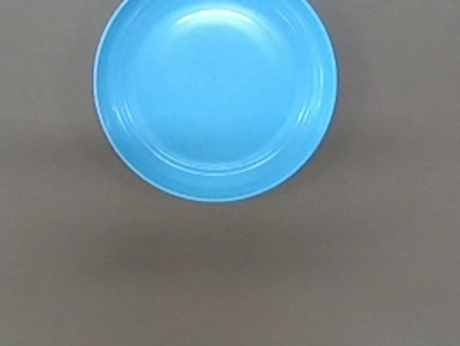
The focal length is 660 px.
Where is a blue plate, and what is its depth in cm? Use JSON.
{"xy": [215, 57], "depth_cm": 55.1}
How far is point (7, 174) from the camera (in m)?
0.58
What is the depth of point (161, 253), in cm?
59.6
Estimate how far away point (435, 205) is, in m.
0.59
